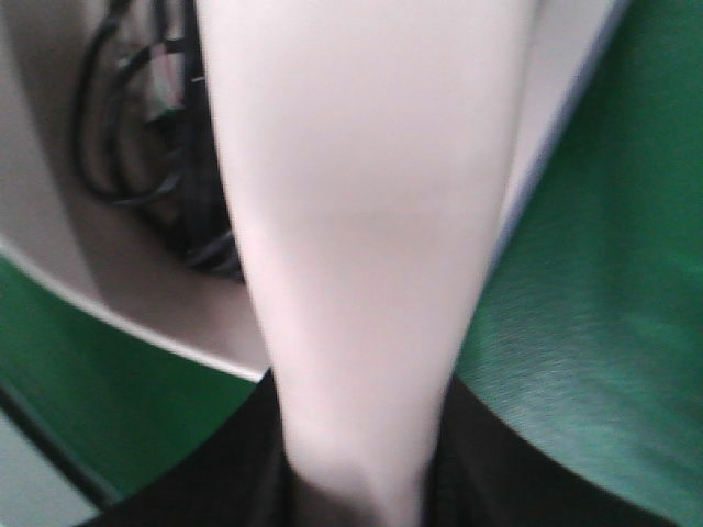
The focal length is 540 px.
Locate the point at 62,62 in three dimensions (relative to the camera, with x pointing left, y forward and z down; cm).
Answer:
(9.7, 18.3, -6.2)

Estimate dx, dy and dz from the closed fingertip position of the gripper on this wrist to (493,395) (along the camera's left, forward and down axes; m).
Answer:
(-0.053, 0.083, 0.026)

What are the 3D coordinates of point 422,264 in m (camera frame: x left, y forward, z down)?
(-0.010, 0.077, 0.003)

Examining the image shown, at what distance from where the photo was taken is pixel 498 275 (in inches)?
7.69

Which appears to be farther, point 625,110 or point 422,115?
point 625,110

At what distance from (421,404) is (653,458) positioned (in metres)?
0.14

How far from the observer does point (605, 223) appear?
0.18 m

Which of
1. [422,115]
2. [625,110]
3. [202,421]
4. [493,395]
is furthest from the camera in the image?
[202,421]

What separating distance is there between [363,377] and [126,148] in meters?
0.15

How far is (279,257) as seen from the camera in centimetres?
7.7

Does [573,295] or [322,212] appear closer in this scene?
[322,212]

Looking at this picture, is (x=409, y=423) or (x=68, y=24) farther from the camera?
(x=68, y=24)

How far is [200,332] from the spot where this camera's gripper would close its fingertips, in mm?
70

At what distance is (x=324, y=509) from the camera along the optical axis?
0.277 feet

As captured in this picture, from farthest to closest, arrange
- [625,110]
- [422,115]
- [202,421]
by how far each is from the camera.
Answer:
[202,421], [625,110], [422,115]

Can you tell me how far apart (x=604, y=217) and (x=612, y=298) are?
1.08 inches

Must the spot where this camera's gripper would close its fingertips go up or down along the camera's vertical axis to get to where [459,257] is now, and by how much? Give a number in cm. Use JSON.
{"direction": "up", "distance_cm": 2.8}

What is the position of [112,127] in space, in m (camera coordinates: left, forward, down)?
(0.083, 0.191, -0.041)

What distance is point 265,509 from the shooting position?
64mm

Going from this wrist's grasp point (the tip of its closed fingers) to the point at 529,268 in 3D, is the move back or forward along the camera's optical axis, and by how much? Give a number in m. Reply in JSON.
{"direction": "forward", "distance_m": 0.070}

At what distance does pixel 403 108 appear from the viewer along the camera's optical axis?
0.07 meters

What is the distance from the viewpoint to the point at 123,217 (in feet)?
0.62

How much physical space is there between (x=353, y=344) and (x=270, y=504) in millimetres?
23

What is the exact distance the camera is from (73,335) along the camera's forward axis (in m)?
0.26

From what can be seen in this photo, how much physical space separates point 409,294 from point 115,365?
214mm

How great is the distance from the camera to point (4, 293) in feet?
0.87

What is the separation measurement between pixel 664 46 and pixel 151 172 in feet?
0.57
